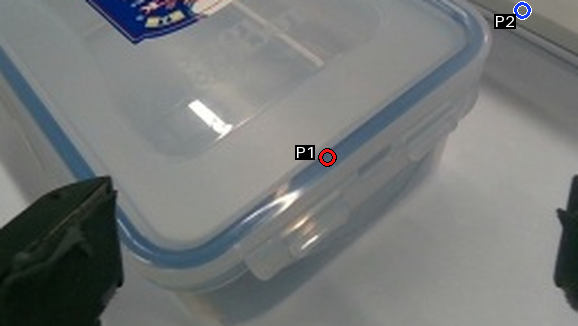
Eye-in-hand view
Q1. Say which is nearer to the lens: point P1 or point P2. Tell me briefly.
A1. Should be point P1.

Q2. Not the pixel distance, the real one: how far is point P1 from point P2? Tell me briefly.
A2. Looks like 153 millimeters.

